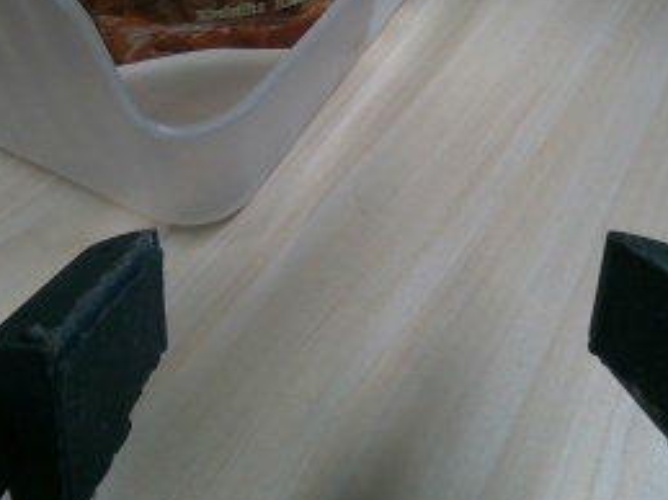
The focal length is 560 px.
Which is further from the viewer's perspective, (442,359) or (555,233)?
(555,233)

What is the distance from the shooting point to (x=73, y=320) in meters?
0.069

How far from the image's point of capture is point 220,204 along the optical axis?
168mm

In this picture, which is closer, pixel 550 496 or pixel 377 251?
pixel 550 496

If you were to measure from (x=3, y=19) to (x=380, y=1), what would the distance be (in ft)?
0.472

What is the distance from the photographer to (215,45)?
20.3 centimetres

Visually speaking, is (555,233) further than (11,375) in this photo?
Yes

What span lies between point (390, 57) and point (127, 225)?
0.127m

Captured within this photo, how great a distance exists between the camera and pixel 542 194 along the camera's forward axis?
0.195m

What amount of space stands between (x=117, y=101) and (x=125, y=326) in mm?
61

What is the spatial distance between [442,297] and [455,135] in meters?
0.070

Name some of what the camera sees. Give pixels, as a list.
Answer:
- clear plastic tub (174,150)

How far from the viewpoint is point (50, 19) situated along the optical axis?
0.104 m

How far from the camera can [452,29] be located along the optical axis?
0.246 m

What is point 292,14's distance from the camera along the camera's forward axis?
20.0 centimetres

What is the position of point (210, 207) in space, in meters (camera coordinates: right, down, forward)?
(-0.037, -0.013, 0.166)

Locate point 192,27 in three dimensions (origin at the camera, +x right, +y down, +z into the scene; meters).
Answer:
(-0.050, -0.079, 0.194)

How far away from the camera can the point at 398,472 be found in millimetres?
143
